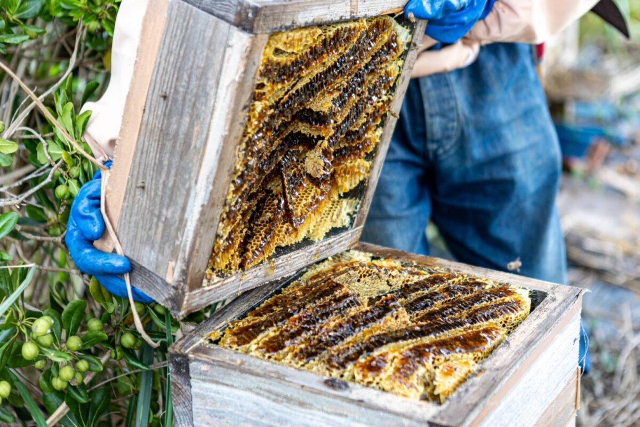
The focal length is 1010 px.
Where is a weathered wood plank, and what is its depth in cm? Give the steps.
Pixel: (218, 151)
Edges: (188, 290), (247, 34)
Apparent size = sqrt((247 - 188)**2 + (290 - 34)**2) = 263 px
True size ~ 28.0 cm
Depth = focal length * true size / apparent size = 1010 * 28.0 / 263 = 107.5 cm
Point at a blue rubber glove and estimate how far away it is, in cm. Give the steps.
Pixel: (92, 231)
Edges: (77, 193), (118, 295)
Apparent size = sqrt((118 - 77)**2 + (295 - 193)**2) = 110 px
True size ~ 13.0 cm
Depth = focal length * true size / apparent size = 1010 * 13.0 / 110 = 119.4 cm
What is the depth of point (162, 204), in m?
1.122
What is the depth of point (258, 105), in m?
1.106
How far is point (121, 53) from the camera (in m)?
1.200
